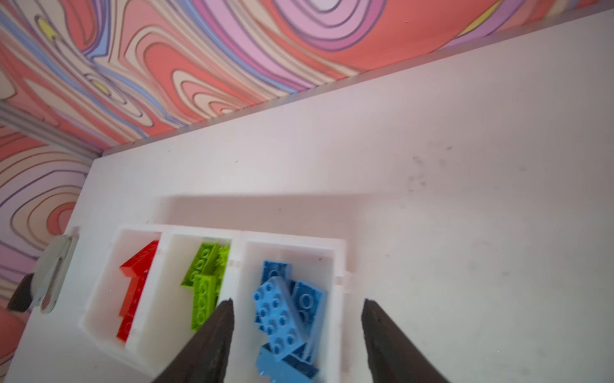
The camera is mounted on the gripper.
gripper nearer the blue lego near column 284, row 327 vs the lime green lego near column 205, row 282 = The blue lego
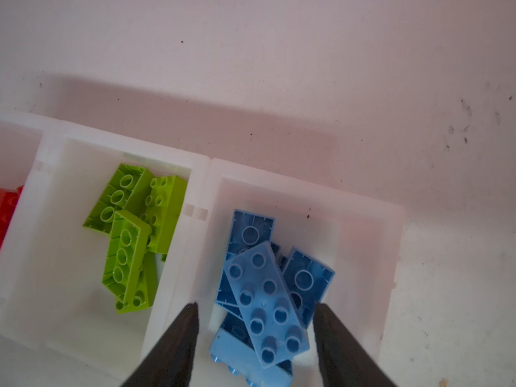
gripper nearer the blue lego near column 279, row 336 vs the lime green lego near column 128, row 188 = The blue lego
